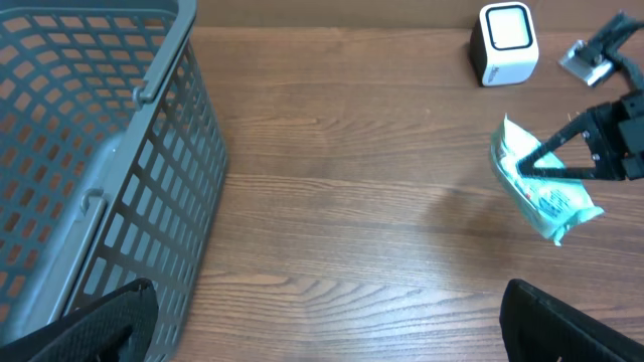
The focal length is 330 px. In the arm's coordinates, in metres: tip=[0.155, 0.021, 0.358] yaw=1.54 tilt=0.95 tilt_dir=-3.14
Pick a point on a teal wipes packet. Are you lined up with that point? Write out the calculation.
Teal wipes packet: at (553, 200)
Spot straight below the gripper: (332, 344)
Gap right in the picture ≈ 0.217 m
Gap up in the picture ≈ 0.121 m
Picture right, in the arm's axes = (cos(yaw), sin(yaw)) = (cos(1.54), sin(1.54)) = (0.031, 1.000)
Picture up, in the arm's axes = (-sin(yaw), cos(yaw)) = (-1.000, 0.031)
Move = gap right * picture right + gap up * picture up = 0.217 * (0.031, 1.000) + 0.121 * (-1.000, 0.031) = (-0.114, 0.221) m
Goal = tip + move = (0.155, 0.021) + (-0.114, 0.221) = (0.041, 0.242) m
Distance to move = sqrt((-0.114)^2 + 0.221^2) = 0.249 m
Lined up (within 0.02 m)? 0.249 >= 0.02, so no
